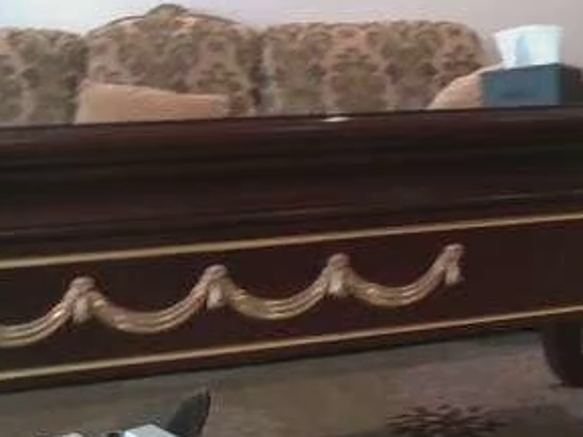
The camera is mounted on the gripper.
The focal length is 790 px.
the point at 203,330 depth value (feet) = 2.3
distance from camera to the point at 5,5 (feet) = 8.7
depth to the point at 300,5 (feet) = 9.3
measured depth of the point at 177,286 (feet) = 2.2
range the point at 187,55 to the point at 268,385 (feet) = 3.9
